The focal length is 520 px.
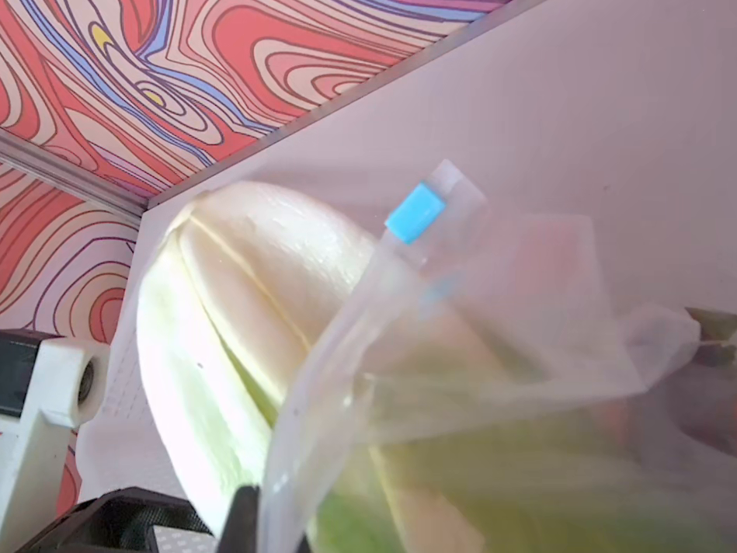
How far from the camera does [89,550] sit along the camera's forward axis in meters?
0.187

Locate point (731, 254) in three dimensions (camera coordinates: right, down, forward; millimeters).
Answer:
(194, -15, 337)

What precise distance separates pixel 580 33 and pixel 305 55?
0.915ft

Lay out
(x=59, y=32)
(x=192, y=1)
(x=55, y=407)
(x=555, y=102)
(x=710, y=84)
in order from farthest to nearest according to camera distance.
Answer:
(x=59, y=32)
(x=192, y=1)
(x=555, y=102)
(x=710, y=84)
(x=55, y=407)

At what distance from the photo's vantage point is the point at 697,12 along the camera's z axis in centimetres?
38.7

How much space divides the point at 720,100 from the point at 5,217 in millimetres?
849

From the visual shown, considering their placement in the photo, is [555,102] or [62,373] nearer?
[62,373]

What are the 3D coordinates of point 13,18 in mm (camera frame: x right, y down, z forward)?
(-422, -288, 525)

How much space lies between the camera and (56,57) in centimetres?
58.2

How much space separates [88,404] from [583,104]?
384mm

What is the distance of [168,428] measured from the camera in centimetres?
14.0

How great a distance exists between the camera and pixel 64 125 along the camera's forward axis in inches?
27.59

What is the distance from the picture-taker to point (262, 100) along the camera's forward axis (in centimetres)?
64.4

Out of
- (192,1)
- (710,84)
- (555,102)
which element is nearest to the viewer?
(710,84)

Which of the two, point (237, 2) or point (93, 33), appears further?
point (93, 33)

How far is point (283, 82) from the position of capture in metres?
0.613

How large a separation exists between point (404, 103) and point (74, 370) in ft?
1.374

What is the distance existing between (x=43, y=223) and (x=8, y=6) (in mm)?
348

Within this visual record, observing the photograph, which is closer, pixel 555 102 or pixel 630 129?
pixel 630 129

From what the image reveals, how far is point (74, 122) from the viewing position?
2.281 feet

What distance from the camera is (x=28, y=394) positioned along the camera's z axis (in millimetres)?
196

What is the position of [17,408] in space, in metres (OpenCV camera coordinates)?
(-0.143, 0.051, 0.196)

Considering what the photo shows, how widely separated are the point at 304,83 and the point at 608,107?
13.34 inches
